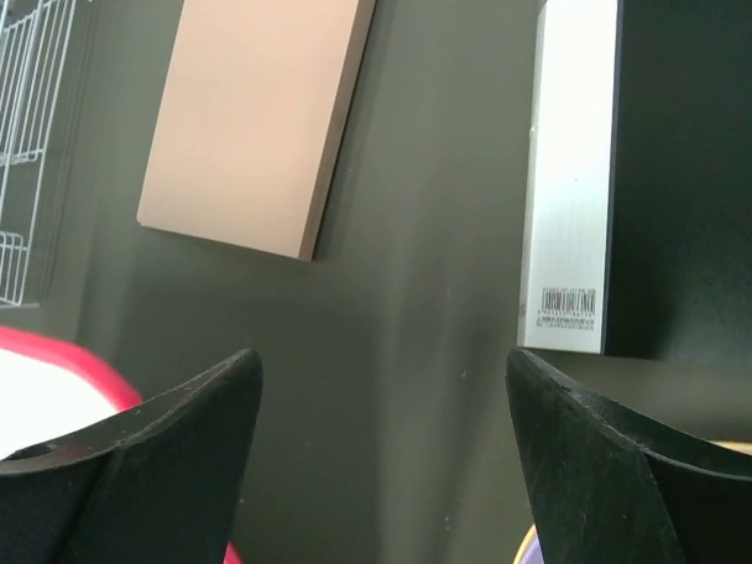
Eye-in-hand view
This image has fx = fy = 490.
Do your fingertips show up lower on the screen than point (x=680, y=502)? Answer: no
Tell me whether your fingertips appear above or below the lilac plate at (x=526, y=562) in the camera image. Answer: above
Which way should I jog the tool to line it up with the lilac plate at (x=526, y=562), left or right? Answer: right
